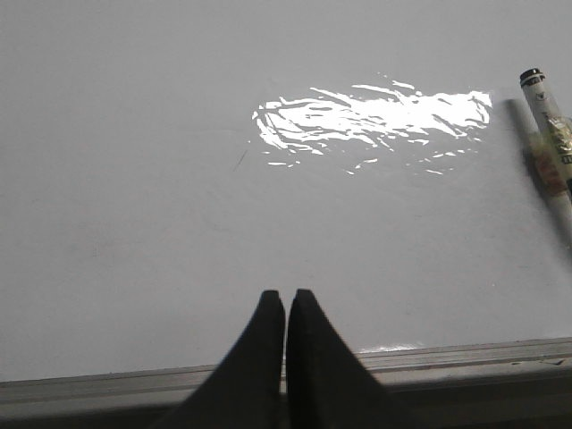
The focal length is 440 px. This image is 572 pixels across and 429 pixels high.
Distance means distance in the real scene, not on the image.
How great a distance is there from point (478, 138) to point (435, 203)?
0.197 ft

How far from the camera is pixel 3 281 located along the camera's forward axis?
0.831 feet

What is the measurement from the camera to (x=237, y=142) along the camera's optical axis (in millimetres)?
292

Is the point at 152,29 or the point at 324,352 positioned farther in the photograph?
the point at 152,29

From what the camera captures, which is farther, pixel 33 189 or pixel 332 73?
pixel 332 73

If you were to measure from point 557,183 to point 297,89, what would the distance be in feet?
0.597

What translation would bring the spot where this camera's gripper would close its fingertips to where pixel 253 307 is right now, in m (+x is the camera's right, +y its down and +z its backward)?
(-0.019, 0.032, -0.144)

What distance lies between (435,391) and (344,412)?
22.0cm

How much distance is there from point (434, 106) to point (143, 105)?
0.201m

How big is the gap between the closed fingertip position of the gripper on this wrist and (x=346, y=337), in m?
0.156

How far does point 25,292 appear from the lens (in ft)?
0.826

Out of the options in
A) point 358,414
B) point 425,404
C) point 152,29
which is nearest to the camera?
point 358,414

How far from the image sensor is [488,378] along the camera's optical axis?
0.258 metres

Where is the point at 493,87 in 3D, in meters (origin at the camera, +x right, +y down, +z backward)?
(0.150, -0.079, -0.322)

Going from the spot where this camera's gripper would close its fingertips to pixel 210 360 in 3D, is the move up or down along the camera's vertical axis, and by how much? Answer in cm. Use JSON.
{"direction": "down", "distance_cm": 6.0}

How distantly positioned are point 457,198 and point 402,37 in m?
0.129

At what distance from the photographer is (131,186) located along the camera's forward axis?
0.277 meters

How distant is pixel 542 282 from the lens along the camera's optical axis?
0.278 meters

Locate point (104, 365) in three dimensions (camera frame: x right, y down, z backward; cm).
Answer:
(-10.0, 9.3, -24.4)

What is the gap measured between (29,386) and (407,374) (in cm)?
20.9

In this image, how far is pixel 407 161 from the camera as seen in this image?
0.980ft

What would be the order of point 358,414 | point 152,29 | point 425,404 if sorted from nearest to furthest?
point 358,414 → point 425,404 → point 152,29

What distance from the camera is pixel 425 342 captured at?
10.35 inches

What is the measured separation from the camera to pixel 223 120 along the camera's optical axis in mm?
297

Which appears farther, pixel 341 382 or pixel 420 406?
pixel 420 406

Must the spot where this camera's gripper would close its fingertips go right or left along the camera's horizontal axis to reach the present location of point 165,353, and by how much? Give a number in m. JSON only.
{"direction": "left", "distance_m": 0.067}

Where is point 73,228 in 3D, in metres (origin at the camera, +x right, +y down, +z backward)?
(-0.127, 0.019, -0.265)
